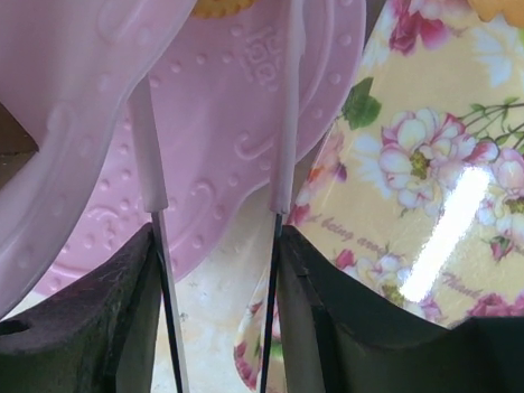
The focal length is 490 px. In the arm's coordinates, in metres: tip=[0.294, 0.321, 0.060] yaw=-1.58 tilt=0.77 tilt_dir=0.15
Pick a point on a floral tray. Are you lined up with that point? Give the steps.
Floral tray: at (504, 197)
Spot straight below the gripper: (233, 218)
Error right in the image ≈ 0.096 m
Error up in the image ≈ 0.008 m
Image right, in the arm's axes = (cos(yaw), sin(yaw)) = (cos(-1.58), sin(-1.58)) = (-0.009, -1.000)
Image up, in the arm's axes = (-sin(yaw), cos(yaw)) = (1.000, -0.009)
Move = error right × image right + error up × image up = 0.096 × (-0.009, -1.000) + 0.008 × (1.000, -0.009) = (0.007, -0.096) m
New position = tip + move = (0.294, 0.321) + (0.007, -0.096) = (0.301, 0.225) m
Distance to move = √(0.007² + (-0.096)²) = 0.096 m
Lined up (within 0.02 m)? 0.096 ≥ 0.02, so no
